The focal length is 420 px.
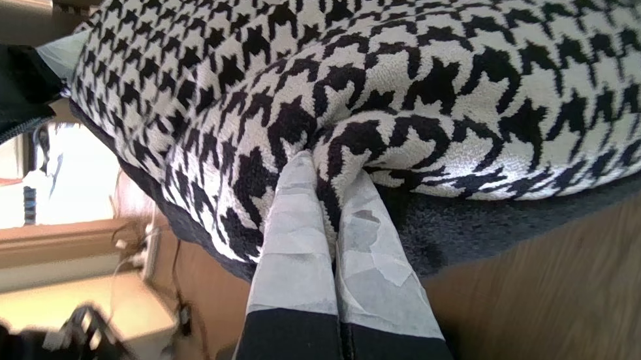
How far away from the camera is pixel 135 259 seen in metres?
1.529

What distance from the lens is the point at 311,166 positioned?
0.387 feet

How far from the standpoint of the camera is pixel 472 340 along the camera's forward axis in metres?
0.644

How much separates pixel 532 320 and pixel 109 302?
1.263 metres

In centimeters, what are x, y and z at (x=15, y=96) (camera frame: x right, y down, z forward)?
(-22.4, -6.2, 29.3)

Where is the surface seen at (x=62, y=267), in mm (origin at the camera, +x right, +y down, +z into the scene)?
(-852, 288, 1319)

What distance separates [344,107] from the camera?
12.6cm

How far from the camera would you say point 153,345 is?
4.057ft

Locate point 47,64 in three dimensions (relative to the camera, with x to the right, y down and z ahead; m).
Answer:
(-0.206, -0.087, 0.304)

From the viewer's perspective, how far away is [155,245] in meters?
1.469

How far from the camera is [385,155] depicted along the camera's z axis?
12.0 centimetres

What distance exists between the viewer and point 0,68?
0.285 meters

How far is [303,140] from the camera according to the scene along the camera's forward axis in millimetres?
126
